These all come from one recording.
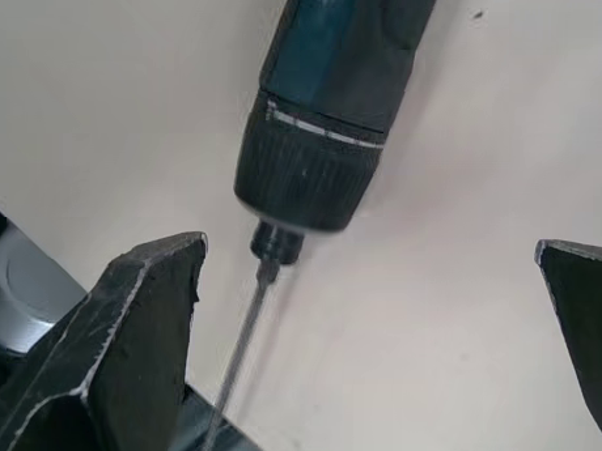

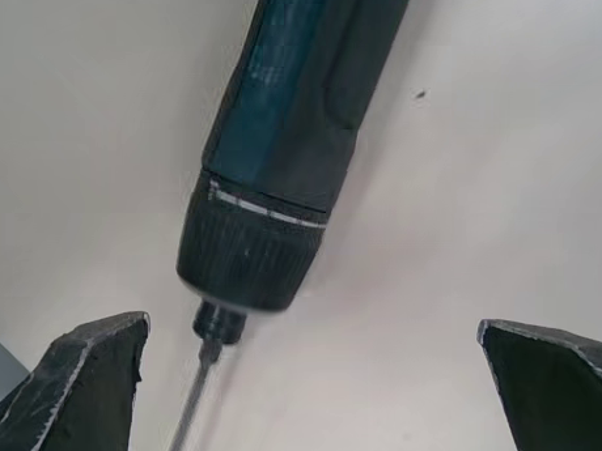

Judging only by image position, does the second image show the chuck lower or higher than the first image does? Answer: Lower.
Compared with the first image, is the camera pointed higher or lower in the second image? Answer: Higher.
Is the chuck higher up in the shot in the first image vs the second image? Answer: Yes.
